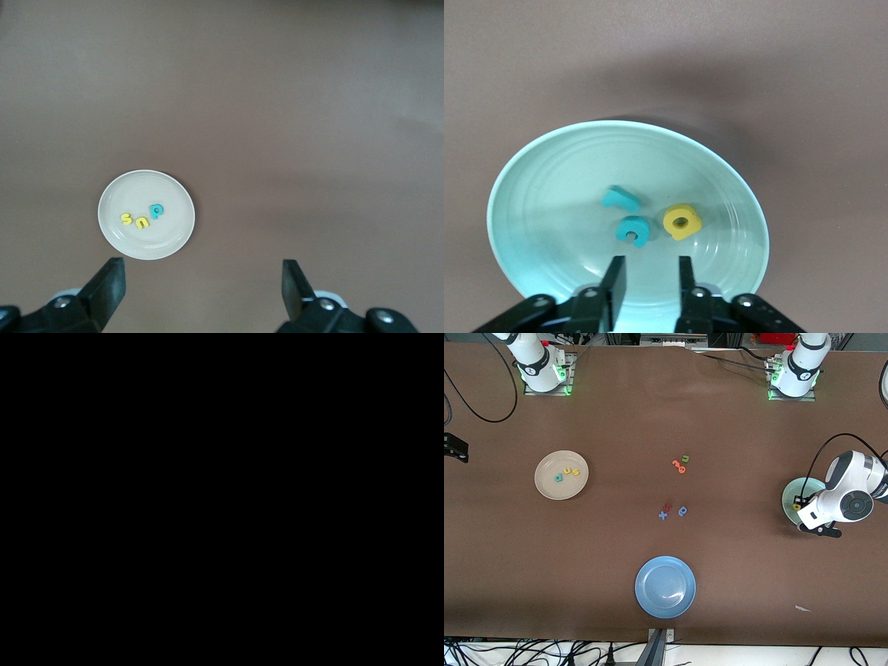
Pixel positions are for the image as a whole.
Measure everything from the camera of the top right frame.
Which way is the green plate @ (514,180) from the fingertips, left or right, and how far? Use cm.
left: 9.2
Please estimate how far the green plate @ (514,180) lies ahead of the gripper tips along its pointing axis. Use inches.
0.7
